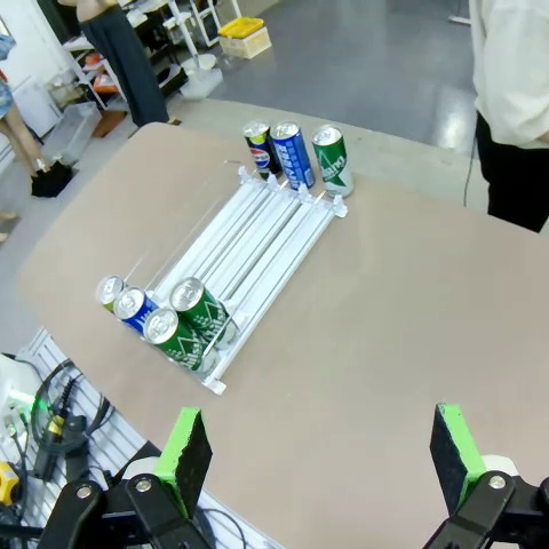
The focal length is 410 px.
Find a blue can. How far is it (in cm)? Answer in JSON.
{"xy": [287, 136], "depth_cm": 66.3}
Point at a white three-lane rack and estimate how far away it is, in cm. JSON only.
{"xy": [249, 251], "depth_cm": 70.9}
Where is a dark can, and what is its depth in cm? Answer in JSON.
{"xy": [256, 130], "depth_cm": 71.3}
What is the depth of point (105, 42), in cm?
179.9
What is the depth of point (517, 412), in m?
0.493
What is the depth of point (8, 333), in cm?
196.7
